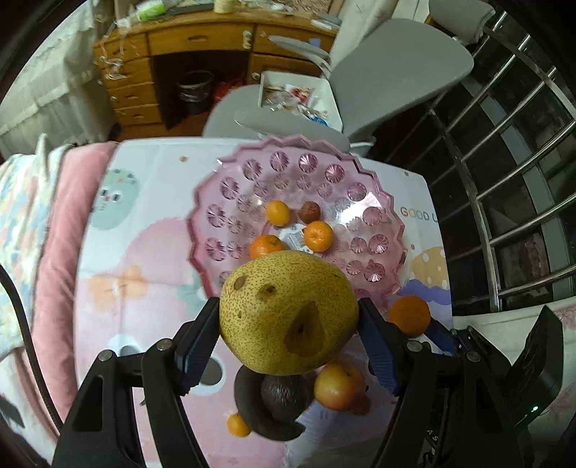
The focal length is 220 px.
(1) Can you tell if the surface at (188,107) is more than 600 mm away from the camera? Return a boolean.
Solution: true
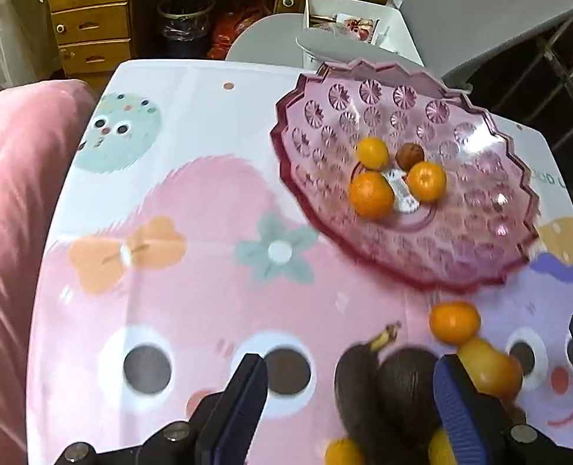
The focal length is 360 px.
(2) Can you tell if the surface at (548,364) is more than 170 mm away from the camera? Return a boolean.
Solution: true
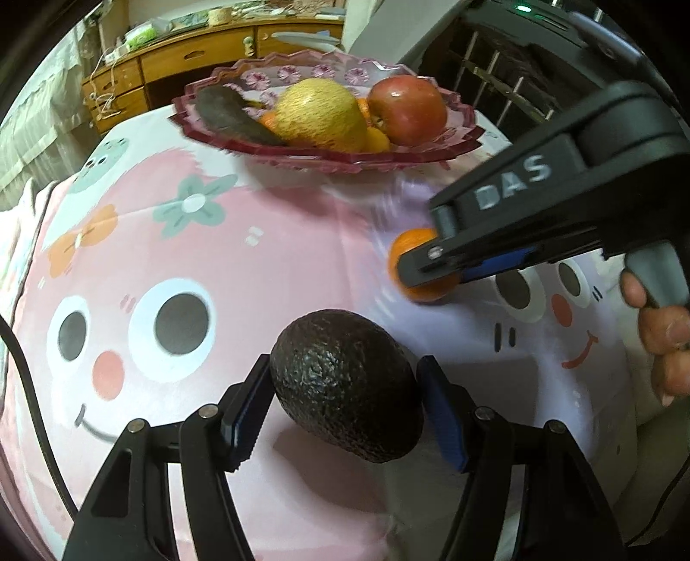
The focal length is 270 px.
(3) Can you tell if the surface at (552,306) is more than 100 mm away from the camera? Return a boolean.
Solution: true
